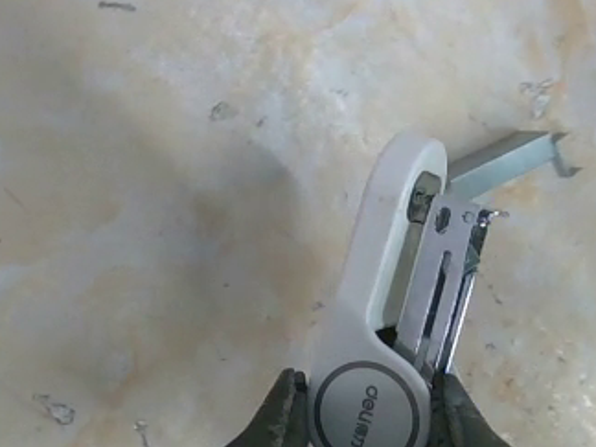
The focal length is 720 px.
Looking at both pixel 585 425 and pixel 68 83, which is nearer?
pixel 68 83

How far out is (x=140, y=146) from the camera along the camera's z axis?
0.17 meters

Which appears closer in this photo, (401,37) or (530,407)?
(401,37)

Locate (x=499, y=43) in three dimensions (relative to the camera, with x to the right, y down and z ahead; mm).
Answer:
(57, -50, 203)

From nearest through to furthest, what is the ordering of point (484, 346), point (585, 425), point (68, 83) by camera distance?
point (68, 83) < point (484, 346) < point (585, 425)

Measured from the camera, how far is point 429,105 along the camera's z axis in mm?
196

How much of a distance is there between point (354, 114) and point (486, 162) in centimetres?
3.8

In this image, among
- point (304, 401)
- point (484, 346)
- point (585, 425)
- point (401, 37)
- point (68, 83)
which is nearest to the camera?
point (304, 401)

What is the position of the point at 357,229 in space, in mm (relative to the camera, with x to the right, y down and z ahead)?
(11, 1, 134)

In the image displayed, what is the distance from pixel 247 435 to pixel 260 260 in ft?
0.26

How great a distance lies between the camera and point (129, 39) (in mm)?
167

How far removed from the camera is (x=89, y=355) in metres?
0.17

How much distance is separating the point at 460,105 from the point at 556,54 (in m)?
0.04

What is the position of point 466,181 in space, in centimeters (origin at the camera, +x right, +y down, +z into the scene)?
(4.5, -1.1, 19.2)

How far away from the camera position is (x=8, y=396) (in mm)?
164

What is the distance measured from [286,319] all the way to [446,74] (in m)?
0.08

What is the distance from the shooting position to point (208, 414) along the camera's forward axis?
0.598 ft

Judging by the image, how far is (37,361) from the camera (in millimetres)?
166

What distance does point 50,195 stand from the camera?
0.16m

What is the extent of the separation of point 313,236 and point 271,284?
0.054ft

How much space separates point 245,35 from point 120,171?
43 mm

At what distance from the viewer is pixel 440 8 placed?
0.19m
